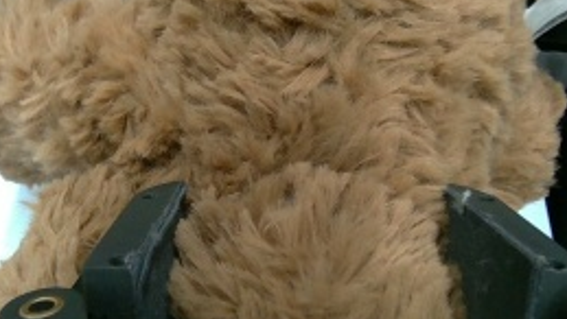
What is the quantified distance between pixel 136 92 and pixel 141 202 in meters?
0.030

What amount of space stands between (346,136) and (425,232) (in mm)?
25

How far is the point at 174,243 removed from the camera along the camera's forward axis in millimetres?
88

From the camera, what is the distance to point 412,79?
4.00 inches

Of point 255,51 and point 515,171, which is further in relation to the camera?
point 515,171

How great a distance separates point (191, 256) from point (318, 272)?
0.024 metres

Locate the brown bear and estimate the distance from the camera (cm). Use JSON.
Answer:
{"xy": [298, 143], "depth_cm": 9.7}

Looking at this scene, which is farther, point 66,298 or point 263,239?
point 263,239

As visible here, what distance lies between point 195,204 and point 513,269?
5.9cm

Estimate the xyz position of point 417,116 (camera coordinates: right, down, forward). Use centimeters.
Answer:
(2.8, -0.9, 10.0)

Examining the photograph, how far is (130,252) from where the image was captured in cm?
7.1

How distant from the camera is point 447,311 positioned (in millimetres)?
87

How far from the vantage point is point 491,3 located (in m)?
0.110

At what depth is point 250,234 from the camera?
90 mm

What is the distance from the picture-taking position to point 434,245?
93mm

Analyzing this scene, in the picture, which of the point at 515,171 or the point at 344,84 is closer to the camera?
the point at 344,84

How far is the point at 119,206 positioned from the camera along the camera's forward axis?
0.101 metres

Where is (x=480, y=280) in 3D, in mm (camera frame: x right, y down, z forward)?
(35, 21, 83)
